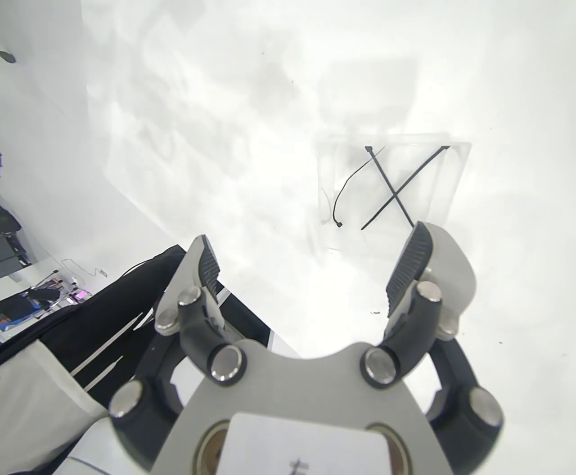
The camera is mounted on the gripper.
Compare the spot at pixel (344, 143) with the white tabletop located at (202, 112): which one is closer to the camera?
the spot at pixel (344, 143)

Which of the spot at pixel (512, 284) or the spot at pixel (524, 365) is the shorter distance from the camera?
the spot at pixel (512, 284)

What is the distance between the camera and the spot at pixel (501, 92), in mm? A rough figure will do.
126mm

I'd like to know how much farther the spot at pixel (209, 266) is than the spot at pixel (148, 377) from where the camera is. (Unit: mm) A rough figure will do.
42mm

